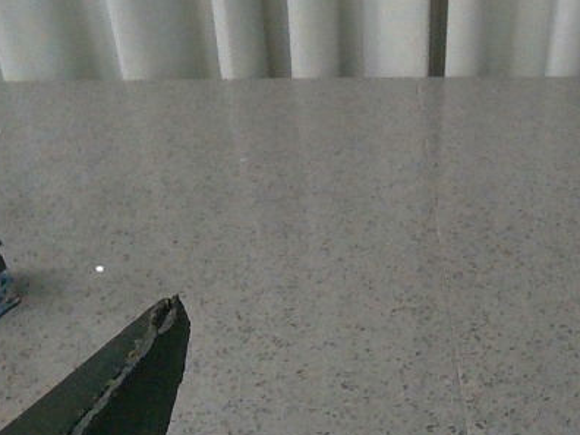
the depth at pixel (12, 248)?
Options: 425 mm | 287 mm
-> 425 mm
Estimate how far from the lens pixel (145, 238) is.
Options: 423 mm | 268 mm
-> 423 mm
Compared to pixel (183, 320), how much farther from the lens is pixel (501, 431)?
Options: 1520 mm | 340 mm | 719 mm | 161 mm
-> 161 mm
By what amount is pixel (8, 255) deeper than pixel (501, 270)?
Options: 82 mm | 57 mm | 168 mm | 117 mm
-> 57 mm
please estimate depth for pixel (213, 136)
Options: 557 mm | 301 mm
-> 557 mm
